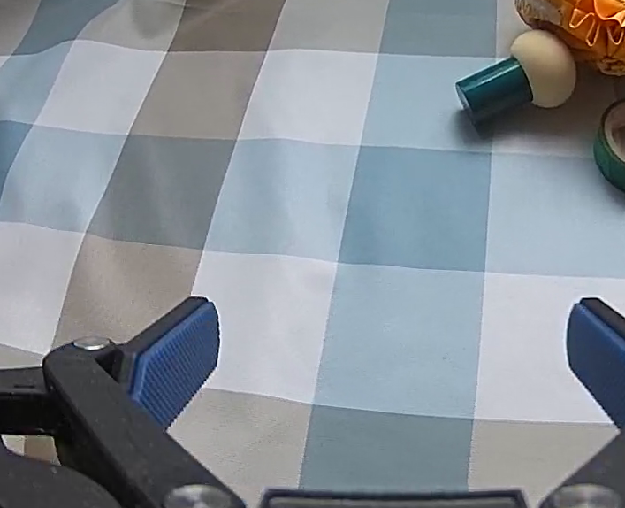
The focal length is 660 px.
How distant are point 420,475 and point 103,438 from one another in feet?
0.60

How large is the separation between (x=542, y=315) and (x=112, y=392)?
20.5 centimetres

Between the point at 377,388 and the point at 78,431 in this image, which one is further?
the point at 377,388

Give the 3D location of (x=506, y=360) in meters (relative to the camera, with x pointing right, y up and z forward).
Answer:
(0.075, -0.043, 0.251)

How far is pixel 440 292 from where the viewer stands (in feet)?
0.88

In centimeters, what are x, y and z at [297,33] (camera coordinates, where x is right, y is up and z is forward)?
(-1.0, 12.3, 35.6)

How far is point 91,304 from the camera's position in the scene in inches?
11.54

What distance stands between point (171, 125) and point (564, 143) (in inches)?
7.85

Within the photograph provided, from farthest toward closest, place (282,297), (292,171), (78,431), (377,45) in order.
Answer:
(377,45)
(292,171)
(282,297)
(78,431)

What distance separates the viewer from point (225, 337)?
0.28 metres

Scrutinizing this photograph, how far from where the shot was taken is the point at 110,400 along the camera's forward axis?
88 mm

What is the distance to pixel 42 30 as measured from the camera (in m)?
0.41

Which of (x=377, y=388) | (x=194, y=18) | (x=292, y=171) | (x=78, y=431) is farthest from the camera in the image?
(x=194, y=18)

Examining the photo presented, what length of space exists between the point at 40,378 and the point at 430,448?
174 mm

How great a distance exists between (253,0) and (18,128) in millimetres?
160

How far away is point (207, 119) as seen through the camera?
33.5cm

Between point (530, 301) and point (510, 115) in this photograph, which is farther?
point (510, 115)

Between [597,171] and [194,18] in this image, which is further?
[194,18]

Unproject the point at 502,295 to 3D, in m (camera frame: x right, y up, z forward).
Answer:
(0.077, -0.018, 0.264)

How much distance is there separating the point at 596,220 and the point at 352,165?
0.377 ft

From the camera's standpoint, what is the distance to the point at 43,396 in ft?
0.32

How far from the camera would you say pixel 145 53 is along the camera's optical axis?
368 millimetres

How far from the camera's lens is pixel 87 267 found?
303mm
